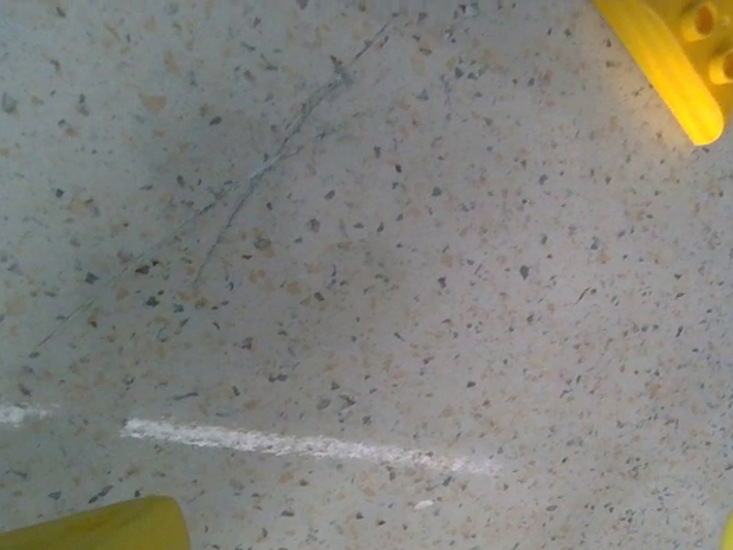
Would the loose yellow brick near (703, 56) be cut away before the middle if you cropped the photo bit by bit from its left side?
(1) yes (2) no
=> 2
Shifting the gripper to the camera's right: is that moving closer to the loose yellow brick near (703, 56)?
(1) yes (2) no
=> 1
